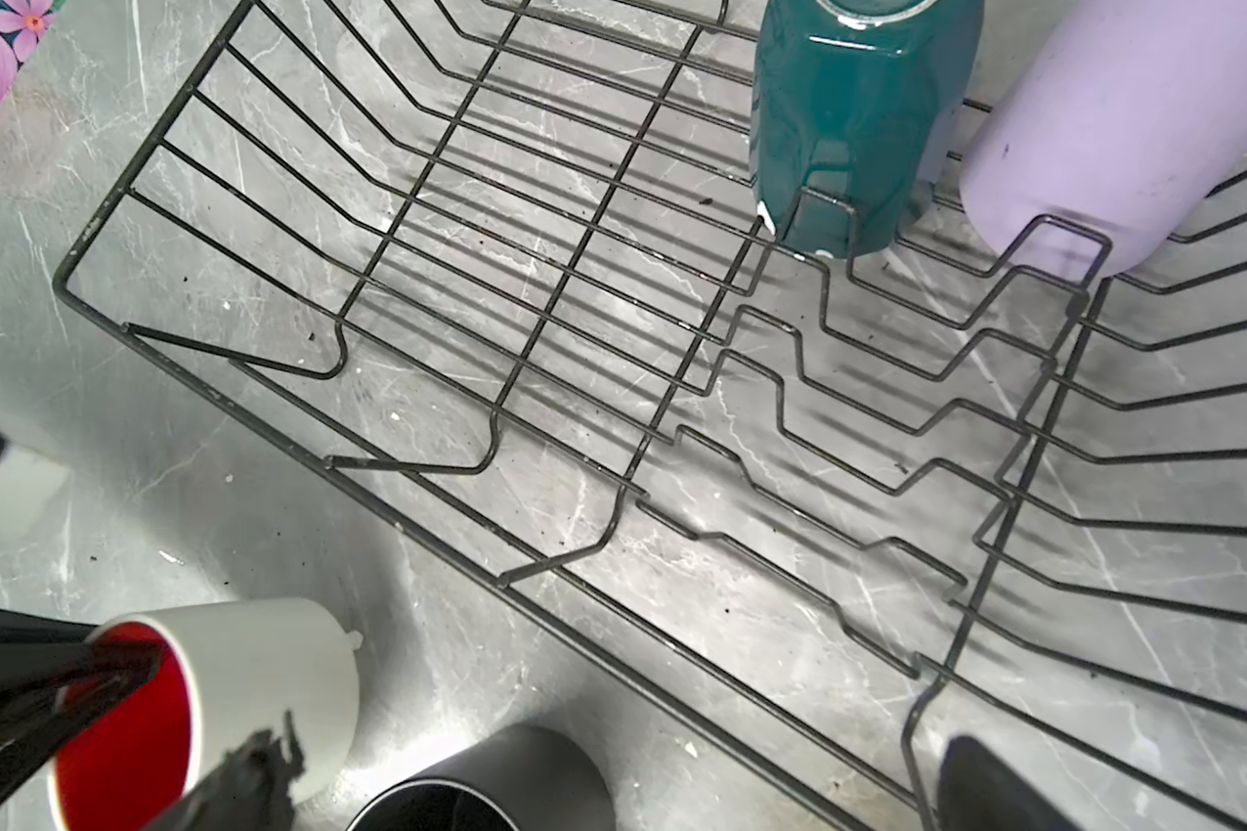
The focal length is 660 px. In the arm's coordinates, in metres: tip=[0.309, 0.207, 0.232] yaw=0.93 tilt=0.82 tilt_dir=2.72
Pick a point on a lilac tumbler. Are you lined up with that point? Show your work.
Lilac tumbler: at (1189, 51)
Spot straight below the gripper: (711, 675)
Offset right in the picture ≈ 0.158 m
Offset up in the picture ≈ 0.166 m
Picture right, in the arm's axes = (cos(yaw), sin(yaw)) = (cos(0.93), sin(0.93)) = (0.598, 0.802)
Picture up, in the arm's axes = (-sin(yaw), cos(yaw)) = (-0.802, 0.598)
Move = offset right * picture right + offset up * picture up = 0.158 * (0.598, 0.802) + 0.166 * (-0.802, 0.598) = (-0.039, 0.226) m
Goal = tip + move = (0.309, 0.207) + (-0.039, 0.226) = (0.270, 0.433) m
Length of the move = sqrt((-0.039)^2 + 0.226^2) = 0.229 m
Lined up (within 0.02 m)? 0.229 >= 0.02, so no
